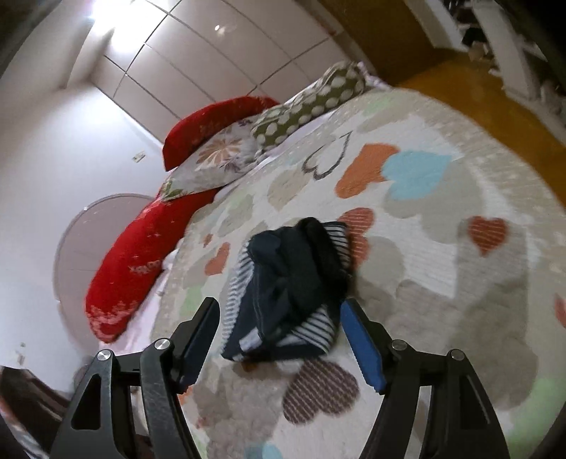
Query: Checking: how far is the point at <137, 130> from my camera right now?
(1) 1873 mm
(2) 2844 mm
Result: (1)
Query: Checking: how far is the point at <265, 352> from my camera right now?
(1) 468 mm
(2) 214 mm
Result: (2)
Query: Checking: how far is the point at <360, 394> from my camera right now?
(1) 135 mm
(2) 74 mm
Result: (1)
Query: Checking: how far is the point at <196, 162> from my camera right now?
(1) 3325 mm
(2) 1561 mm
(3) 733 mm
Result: (3)
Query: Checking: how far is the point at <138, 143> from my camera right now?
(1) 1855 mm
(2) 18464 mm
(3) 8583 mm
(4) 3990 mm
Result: (1)
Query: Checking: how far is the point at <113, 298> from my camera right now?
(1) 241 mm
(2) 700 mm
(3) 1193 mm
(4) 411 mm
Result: (2)
